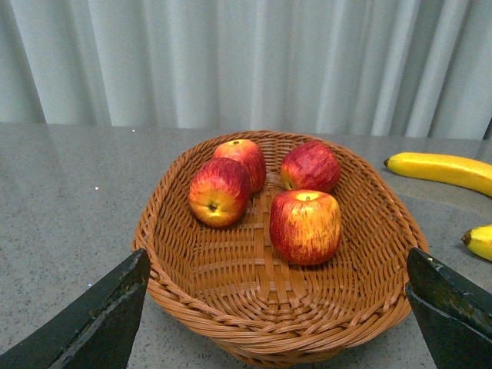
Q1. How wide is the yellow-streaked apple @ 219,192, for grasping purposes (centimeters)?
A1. Around 6.4 cm.

